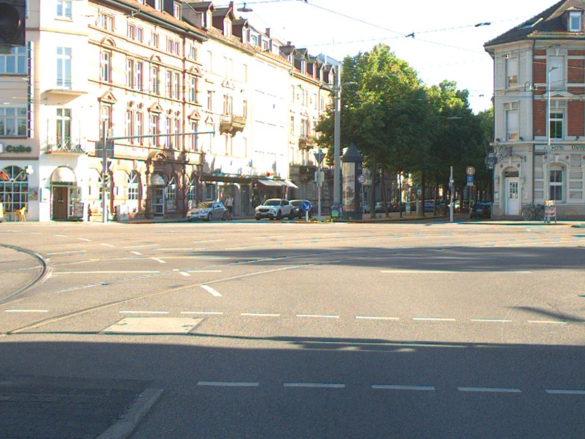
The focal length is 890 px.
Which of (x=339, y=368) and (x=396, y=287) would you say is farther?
(x=396, y=287)

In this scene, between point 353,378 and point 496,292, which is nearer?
point 353,378

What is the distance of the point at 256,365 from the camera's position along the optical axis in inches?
309

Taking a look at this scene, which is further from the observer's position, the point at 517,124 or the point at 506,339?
the point at 517,124

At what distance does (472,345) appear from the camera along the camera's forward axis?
29.2ft

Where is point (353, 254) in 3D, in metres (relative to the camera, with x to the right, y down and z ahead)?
(1.39, 0.77, 20.55)

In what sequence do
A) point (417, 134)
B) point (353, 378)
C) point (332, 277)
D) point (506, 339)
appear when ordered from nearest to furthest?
point (353, 378)
point (506, 339)
point (332, 277)
point (417, 134)

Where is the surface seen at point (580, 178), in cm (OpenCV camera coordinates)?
(1860, -253, 5678)

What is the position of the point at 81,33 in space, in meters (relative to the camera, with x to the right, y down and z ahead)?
(-13.79, -11.60, 59.21)

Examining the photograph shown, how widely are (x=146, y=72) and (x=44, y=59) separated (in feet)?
36.2

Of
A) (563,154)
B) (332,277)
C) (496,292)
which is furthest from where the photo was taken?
(563,154)

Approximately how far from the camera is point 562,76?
56.9m

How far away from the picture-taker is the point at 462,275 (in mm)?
16204

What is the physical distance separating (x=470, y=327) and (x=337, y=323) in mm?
1501

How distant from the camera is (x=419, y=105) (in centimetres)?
6876

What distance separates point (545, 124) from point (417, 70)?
16260 millimetres

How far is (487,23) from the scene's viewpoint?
2216 centimetres

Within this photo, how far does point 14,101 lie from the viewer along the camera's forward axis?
5807cm

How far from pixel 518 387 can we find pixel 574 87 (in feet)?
174

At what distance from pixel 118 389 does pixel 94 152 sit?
55.1m

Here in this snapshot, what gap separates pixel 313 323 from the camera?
10.1m

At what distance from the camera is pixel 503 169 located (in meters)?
58.7

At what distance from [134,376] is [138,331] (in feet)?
7.23
